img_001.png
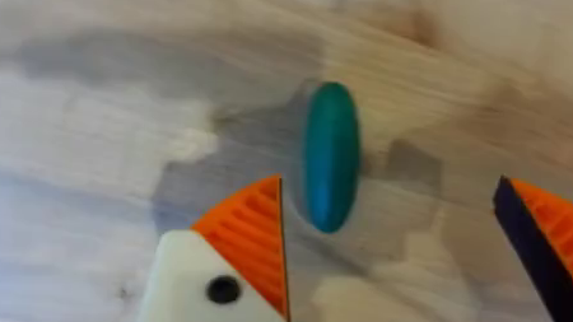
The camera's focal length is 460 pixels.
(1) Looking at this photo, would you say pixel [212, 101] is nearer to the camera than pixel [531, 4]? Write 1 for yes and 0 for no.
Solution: 1
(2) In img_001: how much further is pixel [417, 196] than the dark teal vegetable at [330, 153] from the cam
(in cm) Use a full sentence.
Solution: The additional distance from the camera to pixel [417, 196], beyond the dark teal vegetable at [330, 153], is 4.8 cm.
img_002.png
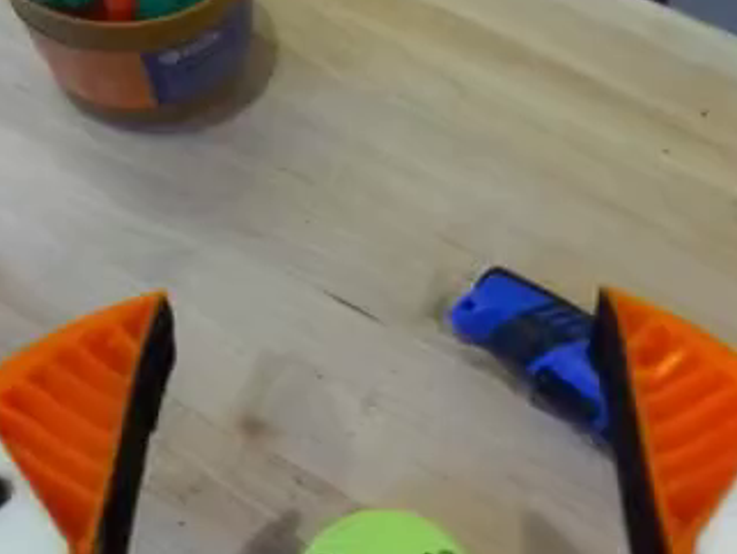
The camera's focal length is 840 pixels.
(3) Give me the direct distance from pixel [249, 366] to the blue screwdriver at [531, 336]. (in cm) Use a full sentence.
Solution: The actual distance between pixel [249, 366] and the blue screwdriver at [531, 336] is close to 14.8 cm.
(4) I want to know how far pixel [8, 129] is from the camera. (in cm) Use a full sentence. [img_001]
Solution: The range from the camera to pixel [8, 129] is 24.9 cm.
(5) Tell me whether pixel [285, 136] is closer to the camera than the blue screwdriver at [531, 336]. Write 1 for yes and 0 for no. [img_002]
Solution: 0
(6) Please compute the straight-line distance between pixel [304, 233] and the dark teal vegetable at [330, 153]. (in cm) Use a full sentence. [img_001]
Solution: The dark teal vegetable at [330, 153] lies at a distance from pixel [304, 233] of about 6.2 cm.
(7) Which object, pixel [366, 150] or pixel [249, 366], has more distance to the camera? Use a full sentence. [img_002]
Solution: Checking pixel [366, 150] against pixel [249, 366], the farther from the camera turns out to be pixel [366, 150].
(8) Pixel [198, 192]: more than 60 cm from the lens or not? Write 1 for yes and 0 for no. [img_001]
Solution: 0
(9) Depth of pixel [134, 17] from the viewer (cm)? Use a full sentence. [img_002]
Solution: Pixel [134, 17] lies at roughly 45.9 cm from the camera.
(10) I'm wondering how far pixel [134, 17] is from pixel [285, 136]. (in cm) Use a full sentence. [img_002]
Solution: The direct distance between pixel [285, 136] and pixel [134, 17] works out to 11.1 cm.
